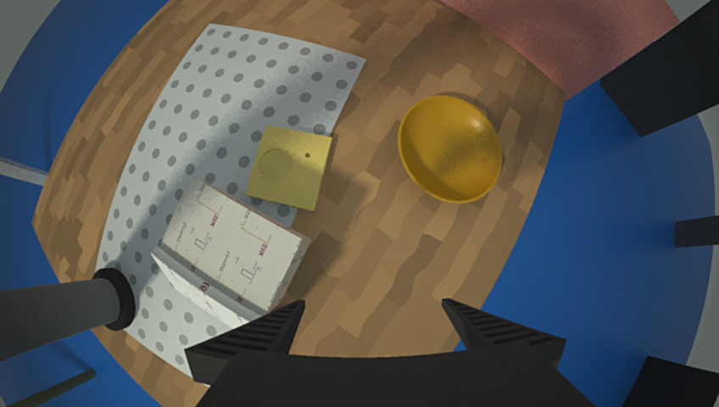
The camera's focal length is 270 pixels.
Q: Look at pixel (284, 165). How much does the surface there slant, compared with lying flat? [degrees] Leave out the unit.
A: 0
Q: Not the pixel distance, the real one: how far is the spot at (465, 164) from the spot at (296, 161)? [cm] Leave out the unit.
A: 20.0
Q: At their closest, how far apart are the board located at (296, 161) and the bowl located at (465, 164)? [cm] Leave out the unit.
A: 7.4
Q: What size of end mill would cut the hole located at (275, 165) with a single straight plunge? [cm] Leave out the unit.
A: 4.1
